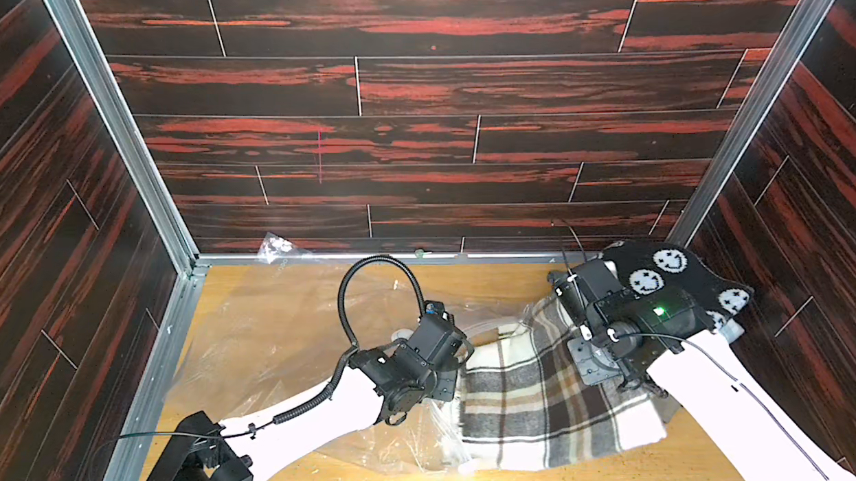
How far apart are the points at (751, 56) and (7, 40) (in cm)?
118.1
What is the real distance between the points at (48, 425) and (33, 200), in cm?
35.0
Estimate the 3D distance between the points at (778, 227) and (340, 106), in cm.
81.3
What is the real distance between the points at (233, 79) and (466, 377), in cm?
69.6
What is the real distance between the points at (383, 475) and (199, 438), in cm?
47.8
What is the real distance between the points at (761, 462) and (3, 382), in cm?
90.7
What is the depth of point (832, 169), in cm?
78.1
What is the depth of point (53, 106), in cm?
80.2
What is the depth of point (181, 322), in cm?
114.2
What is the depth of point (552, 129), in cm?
97.7
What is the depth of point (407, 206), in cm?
114.0
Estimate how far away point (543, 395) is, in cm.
88.3
